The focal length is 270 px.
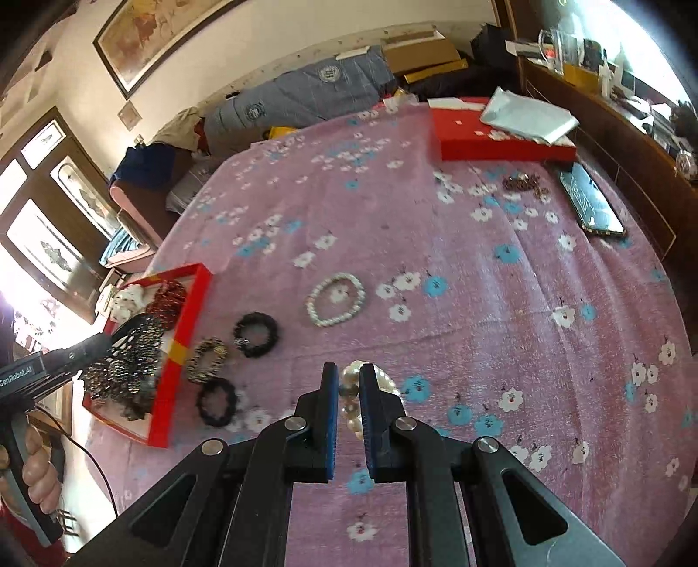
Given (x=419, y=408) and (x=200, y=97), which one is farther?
(x=200, y=97)

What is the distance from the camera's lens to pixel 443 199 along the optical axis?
0.984 ft

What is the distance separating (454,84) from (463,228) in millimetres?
1052

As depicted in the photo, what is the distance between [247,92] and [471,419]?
6.869 feet

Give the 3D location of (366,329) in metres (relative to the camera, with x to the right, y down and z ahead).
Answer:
(0.019, 0.026, 0.243)

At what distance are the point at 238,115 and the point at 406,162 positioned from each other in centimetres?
168.2

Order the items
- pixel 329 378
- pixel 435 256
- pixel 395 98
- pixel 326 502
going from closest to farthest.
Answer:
pixel 329 378 → pixel 326 502 → pixel 435 256 → pixel 395 98

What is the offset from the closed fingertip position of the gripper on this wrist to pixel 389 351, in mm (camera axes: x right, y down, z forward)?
(37, 6, 94)

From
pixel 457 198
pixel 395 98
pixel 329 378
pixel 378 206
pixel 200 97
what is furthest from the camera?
pixel 200 97

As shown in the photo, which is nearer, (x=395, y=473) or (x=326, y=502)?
(x=395, y=473)

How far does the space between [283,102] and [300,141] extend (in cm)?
115.9

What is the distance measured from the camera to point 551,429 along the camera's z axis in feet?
0.464

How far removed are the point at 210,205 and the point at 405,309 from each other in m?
0.501

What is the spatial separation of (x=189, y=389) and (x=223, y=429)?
0.255 feet

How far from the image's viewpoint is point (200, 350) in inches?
11.32

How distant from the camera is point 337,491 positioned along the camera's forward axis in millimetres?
171

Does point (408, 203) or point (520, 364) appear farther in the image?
point (408, 203)

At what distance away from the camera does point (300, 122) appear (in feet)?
4.413

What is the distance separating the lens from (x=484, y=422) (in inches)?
6.55

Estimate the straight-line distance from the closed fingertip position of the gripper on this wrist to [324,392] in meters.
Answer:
0.033

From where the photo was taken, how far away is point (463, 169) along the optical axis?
1.054 ft

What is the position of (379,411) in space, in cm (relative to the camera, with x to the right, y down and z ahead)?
(1.2, 3.8, 8.6)

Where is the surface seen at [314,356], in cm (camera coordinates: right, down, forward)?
(-2.8, 5.2, 24.4)

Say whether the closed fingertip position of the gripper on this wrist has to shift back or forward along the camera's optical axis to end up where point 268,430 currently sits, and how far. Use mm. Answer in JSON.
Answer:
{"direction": "back", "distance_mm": 55}

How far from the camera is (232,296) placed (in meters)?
0.325

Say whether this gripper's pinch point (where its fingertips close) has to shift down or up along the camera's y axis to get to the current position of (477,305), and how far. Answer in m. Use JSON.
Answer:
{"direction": "up", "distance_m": 0.032}

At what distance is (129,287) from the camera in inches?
14.90
